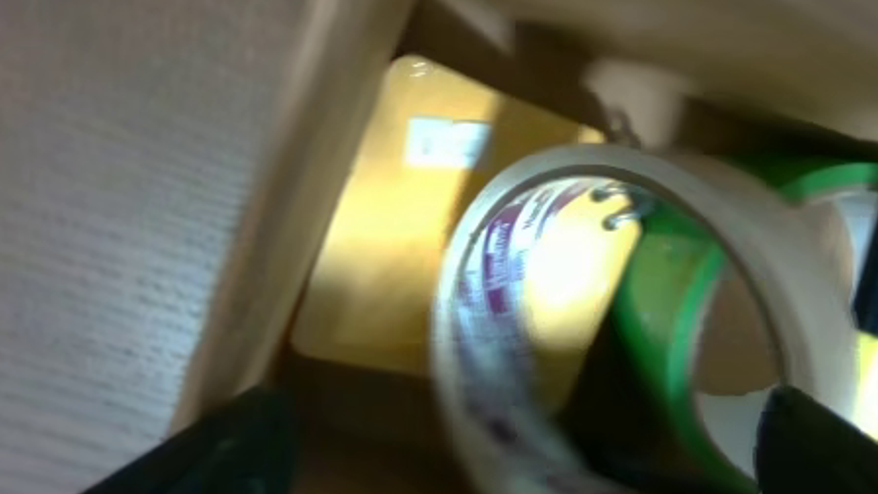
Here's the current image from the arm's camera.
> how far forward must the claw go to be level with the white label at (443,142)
9.3cm from the fingertips.
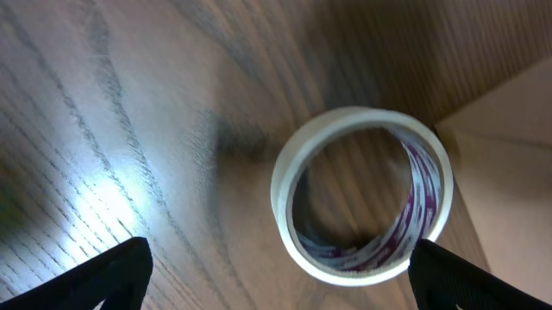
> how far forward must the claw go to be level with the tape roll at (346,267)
3.5cm from the fingertips.
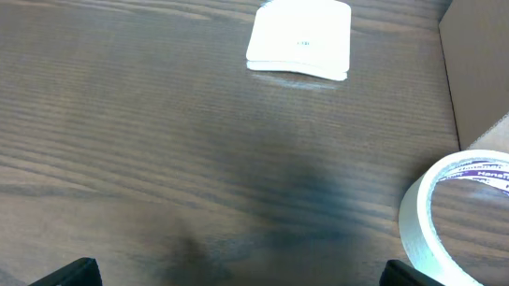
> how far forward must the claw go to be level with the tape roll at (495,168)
9.0cm from the fingertips.
